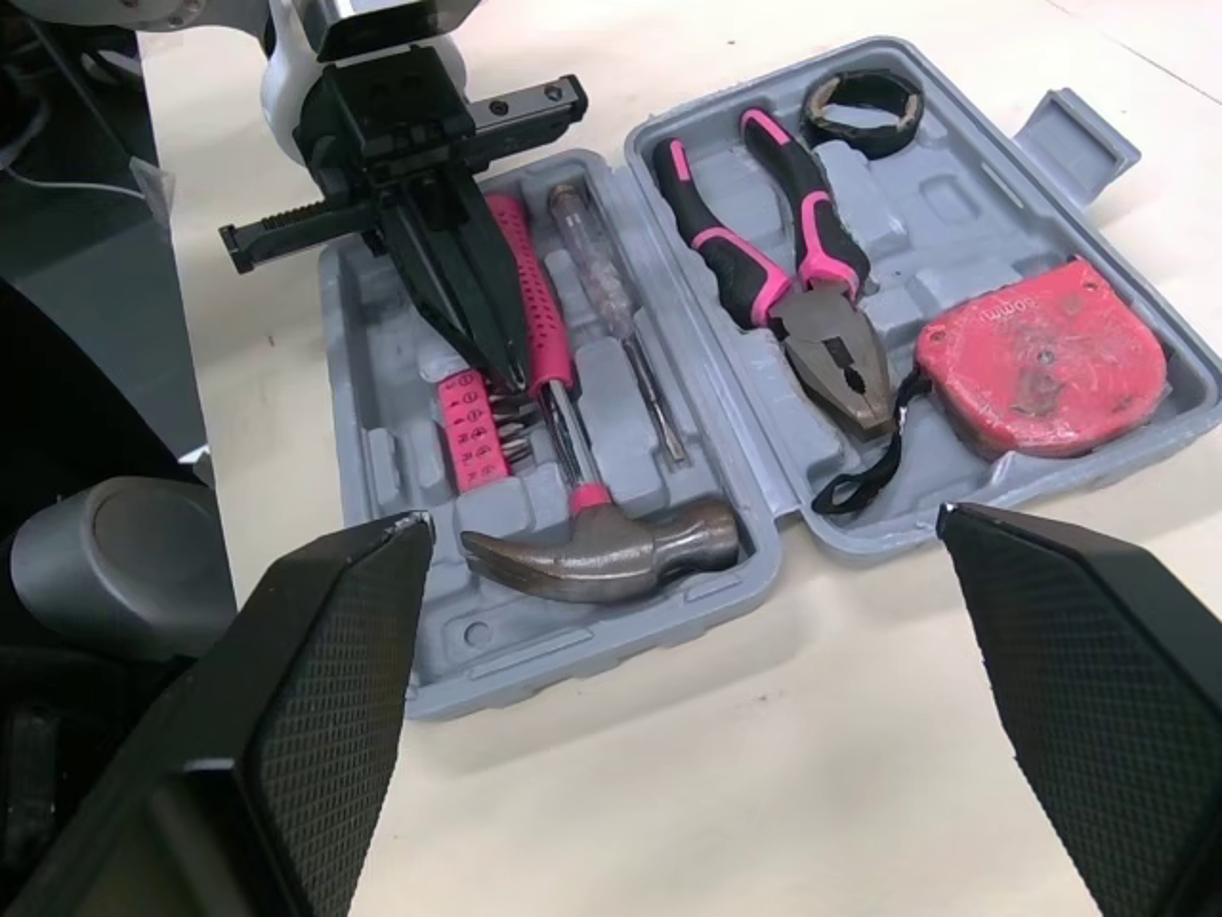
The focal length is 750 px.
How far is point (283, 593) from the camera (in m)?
0.071
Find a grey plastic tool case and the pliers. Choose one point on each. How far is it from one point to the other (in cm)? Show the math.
Grey plastic tool case: pixel (969, 211), depth ≈ 25.0 cm
Pliers: pixel (829, 339), depth ≈ 22.8 cm
Offset across the image ≈ 7.0 cm
Depth offset = 25.0 − 22.8 = 2.2 cm
Total distance = √(offset across the image² + depth offset²) = √(7.0² + 2.2²) = 7.3 cm
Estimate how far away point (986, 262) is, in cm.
23.3
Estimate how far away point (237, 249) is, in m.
0.233
